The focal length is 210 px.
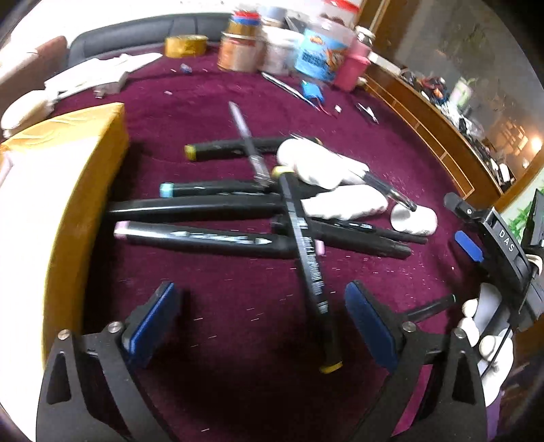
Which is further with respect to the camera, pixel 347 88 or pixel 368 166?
pixel 347 88

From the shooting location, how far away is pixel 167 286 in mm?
102

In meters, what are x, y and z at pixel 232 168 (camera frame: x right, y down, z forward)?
(-0.027, -0.051, 0.191)

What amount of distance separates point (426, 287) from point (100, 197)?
32.1 centimetres

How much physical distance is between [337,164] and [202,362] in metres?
0.176

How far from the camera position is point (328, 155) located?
0.162m

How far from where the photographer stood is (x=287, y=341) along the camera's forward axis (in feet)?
0.401

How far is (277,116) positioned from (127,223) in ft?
0.767

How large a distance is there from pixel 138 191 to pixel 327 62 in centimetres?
42.4

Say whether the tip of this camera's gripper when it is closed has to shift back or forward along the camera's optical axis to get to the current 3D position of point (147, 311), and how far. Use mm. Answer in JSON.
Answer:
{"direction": "back", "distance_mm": 52}

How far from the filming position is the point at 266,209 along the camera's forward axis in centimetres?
15.6

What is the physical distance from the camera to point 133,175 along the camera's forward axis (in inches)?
6.33

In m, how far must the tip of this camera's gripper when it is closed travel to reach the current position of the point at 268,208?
0.053

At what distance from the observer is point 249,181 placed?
164mm

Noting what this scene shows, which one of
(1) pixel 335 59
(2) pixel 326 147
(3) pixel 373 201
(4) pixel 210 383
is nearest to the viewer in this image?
(4) pixel 210 383

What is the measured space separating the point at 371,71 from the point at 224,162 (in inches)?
54.39

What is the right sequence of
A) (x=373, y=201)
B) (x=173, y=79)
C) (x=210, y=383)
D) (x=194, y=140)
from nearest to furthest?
(x=210, y=383), (x=373, y=201), (x=194, y=140), (x=173, y=79)

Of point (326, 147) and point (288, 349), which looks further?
point (326, 147)

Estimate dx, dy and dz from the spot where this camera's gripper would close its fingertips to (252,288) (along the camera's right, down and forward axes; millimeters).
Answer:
(-6, 9, 6)

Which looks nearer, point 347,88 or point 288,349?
point 288,349

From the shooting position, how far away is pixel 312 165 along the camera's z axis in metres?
0.163

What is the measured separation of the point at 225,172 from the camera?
0.186 m

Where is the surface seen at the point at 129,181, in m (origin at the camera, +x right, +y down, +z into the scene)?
(-0.117, -0.037, 0.156)

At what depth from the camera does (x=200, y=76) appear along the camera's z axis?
302mm

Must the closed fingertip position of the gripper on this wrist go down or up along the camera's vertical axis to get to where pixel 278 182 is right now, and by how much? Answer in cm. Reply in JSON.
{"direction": "up", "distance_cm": 6.5}

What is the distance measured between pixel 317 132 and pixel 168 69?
0.323 metres

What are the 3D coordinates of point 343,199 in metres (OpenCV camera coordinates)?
(0.070, -0.021, 0.170)
